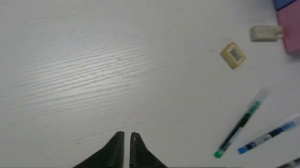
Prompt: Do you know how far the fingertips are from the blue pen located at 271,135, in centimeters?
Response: approximately 28.5 centimeters

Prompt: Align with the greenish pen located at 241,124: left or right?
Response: right

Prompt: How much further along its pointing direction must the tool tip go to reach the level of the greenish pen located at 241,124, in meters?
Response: approximately 0.103 meters

